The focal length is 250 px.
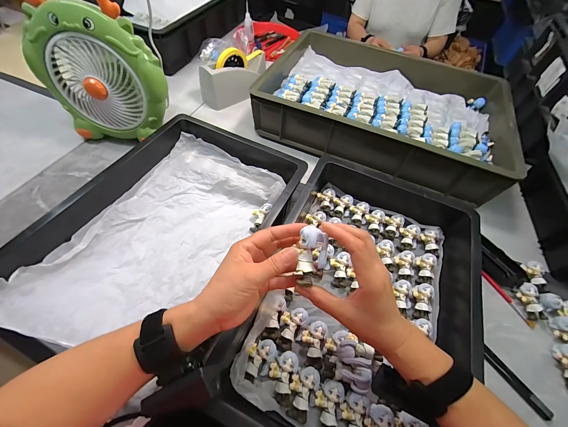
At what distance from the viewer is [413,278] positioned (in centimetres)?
45.1

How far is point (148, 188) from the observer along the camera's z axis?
0.49 meters

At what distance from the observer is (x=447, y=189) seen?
21.45 inches

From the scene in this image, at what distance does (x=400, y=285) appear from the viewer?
0.42 meters

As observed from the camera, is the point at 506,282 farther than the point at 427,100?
No

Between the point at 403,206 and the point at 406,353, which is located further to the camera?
the point at 403,206

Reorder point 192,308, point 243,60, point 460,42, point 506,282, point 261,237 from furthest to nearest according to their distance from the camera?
point 460,42 → point 243,60 → point 506,282 → point 261,237 → point 192,308

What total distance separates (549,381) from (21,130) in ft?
3.65

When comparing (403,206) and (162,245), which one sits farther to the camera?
(403,206)

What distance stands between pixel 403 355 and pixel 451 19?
3.897 feet

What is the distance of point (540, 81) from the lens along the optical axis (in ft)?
1.99

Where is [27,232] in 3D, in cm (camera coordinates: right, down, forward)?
(-37.1, 2.7, 36.4)

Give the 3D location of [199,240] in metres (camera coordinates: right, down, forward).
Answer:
(-0.151, 0.047, 0.447)

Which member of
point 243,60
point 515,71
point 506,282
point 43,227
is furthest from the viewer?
point 515,71

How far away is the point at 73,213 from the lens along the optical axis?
1.311 feet

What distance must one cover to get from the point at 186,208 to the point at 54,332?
254mm

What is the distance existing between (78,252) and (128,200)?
0.12 metres

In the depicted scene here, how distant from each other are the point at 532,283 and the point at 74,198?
2.557ft

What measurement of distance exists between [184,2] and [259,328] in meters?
1.15

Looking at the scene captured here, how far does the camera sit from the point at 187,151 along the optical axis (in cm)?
54.3

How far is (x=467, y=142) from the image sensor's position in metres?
0.56

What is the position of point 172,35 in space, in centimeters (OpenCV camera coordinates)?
(-31.1, -49.5, 69.8)

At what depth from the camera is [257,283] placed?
244 millimetres
